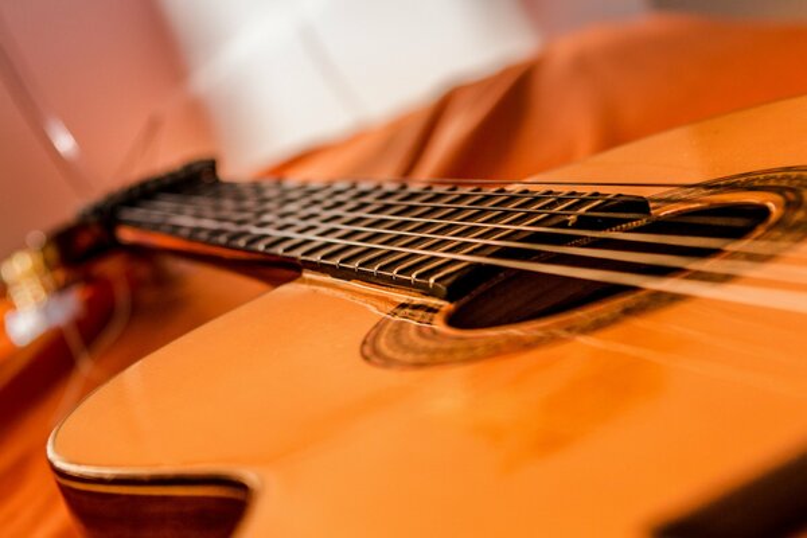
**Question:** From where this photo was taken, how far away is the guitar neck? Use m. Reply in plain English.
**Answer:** The camera is separated from the guitar neck by 0.610 m.

